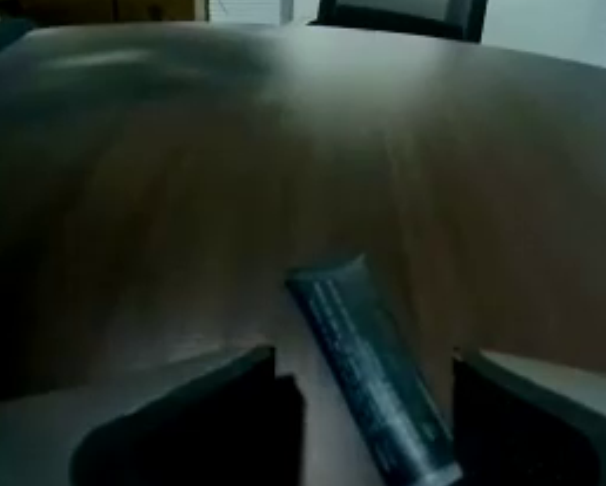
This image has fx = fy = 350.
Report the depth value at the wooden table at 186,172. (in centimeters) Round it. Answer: 21
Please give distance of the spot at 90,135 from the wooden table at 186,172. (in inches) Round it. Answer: 4
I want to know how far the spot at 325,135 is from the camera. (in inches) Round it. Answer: 9
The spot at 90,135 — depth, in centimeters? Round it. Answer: 23
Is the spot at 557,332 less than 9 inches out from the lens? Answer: Yes
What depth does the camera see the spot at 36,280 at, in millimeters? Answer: 158
